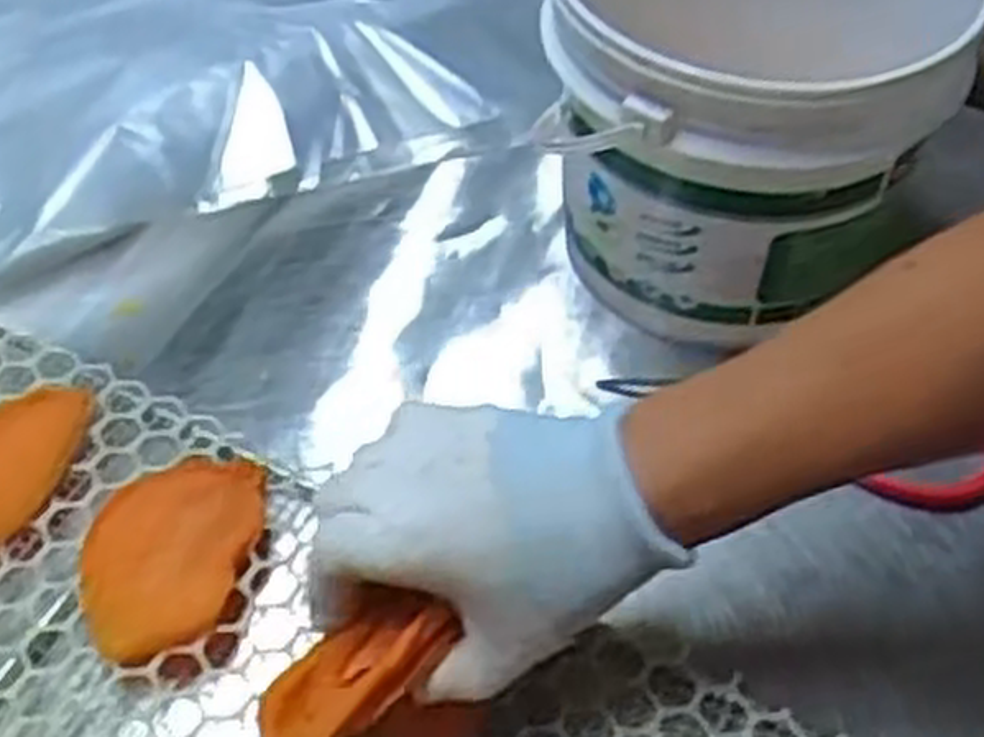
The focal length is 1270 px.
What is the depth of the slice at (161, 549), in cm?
54.3
